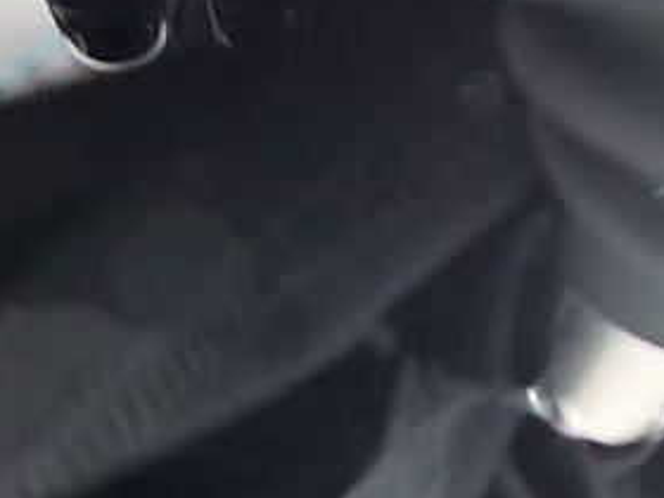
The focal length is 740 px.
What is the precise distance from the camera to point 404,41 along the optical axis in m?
0.101

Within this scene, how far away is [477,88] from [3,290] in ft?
0.219

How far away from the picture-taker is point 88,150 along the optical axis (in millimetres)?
101

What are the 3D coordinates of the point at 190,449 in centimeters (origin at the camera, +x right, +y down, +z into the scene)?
(-2.1, 3.0, 10.9)

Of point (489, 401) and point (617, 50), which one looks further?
point (489, 401)

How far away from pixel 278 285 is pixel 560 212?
3.9 centimetres

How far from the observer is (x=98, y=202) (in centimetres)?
9.6

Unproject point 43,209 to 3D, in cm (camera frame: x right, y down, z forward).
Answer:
(-3.7, -0.5, 9.6)

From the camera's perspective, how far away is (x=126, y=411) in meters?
0.093

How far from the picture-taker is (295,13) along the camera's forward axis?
0.335ft

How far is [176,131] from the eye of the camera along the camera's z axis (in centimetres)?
10.1

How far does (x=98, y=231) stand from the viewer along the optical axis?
0.094 meters

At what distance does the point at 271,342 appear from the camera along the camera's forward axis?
101 mm

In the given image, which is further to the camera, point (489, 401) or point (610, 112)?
point (489, 401)

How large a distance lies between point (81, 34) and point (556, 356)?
8.7 cm

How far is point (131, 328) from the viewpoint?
91 millimetres

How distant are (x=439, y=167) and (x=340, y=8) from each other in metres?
0.025

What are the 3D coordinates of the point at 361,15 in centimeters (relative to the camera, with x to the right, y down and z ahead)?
(0.4, -3.1, 10.1)

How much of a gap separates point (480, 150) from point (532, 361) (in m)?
0.034
